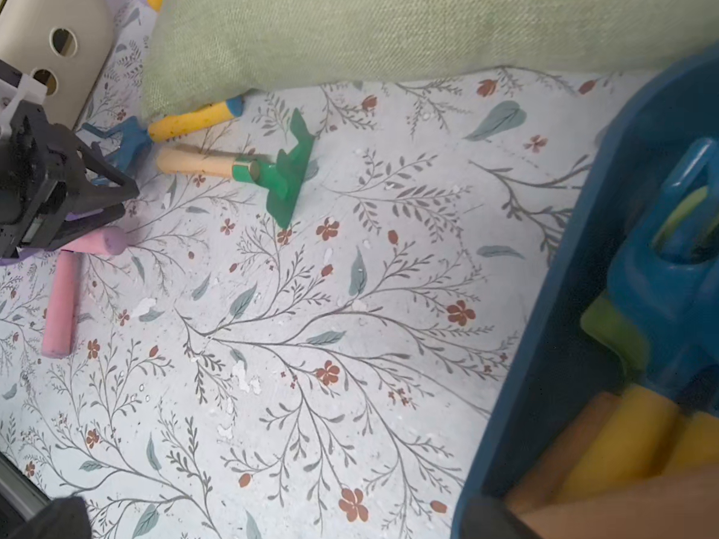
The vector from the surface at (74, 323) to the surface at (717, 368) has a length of forty-six centimetres.
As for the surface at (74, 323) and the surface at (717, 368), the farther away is the surface at (74, 323).
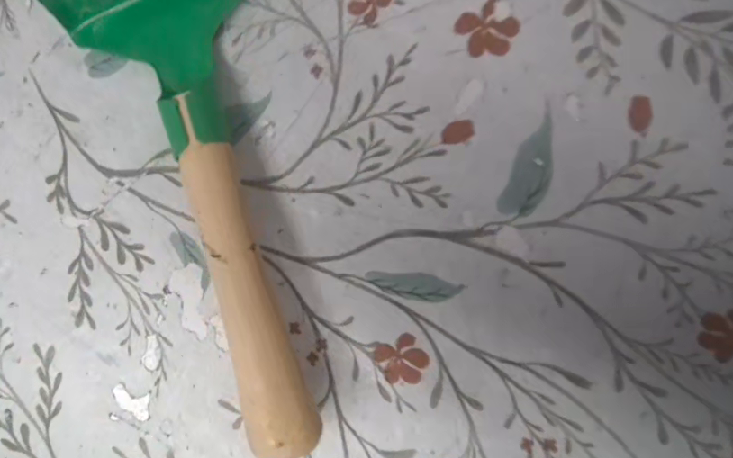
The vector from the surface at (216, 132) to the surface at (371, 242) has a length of six centimetres.
